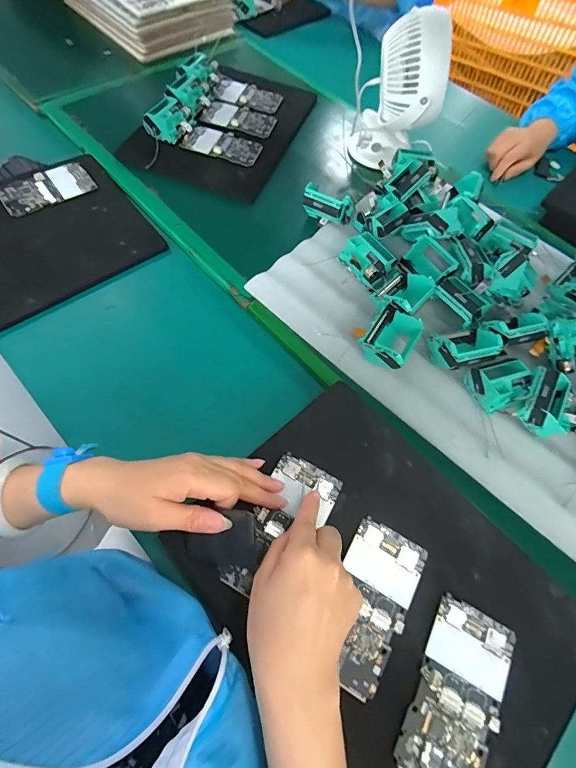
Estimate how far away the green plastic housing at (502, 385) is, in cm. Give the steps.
Edge pixels: (464, 382), (531, 382)
True size ~ 8.3 cm
Apparent size = 531 - 464 = 67 px
Focal length ~ 360 px
Distance = focal length * true size / apparent size = 360 * 8.3 / 67 = 44.6 cm
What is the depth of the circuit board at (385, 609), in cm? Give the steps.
Edge pixels: (395, 531), (342, 688)
True size ~ 14.6 cm
Apparent size = sqrt((395 - 342)**2 + (688 - 531)**2) = 166 px
Distance = focal length * true size / apparent size = 360 * 14.6 / 166 = 31.7 cm
